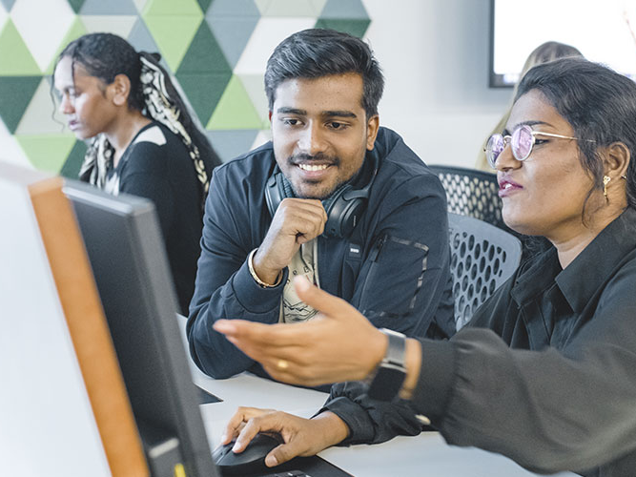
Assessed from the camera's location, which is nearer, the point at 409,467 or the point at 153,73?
the point at 409,467

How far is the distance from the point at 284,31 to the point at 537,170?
2700mm

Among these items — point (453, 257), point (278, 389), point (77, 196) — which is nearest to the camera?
point (77, 196)

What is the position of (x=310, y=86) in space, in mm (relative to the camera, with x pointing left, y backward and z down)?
(15, -1773, -309)

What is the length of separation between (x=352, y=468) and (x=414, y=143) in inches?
121

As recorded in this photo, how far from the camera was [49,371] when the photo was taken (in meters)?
0.53

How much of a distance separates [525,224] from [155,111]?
1.94 m

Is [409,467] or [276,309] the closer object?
[409,467]

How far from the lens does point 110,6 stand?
11.8ft

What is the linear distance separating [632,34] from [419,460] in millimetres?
3652

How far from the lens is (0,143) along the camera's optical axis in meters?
3.54

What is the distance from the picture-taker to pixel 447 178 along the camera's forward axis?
10.4 ft

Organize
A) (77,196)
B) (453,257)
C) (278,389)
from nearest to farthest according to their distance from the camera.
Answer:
(77,196), (278,389), (453,257)

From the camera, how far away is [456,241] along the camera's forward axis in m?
2.11

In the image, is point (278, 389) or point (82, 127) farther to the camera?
point (82, 127)

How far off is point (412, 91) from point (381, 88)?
2.28 meters

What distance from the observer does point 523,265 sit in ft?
5.02

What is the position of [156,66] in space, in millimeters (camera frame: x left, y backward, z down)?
(584, -3168, -624)

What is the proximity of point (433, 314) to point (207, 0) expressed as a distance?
7.80 ft

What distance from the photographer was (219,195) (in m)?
1.91

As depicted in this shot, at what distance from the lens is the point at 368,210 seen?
1.78 meters

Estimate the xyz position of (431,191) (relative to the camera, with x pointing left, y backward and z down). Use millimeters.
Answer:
(-234, -1801, -97)

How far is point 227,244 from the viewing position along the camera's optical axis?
1864 mm
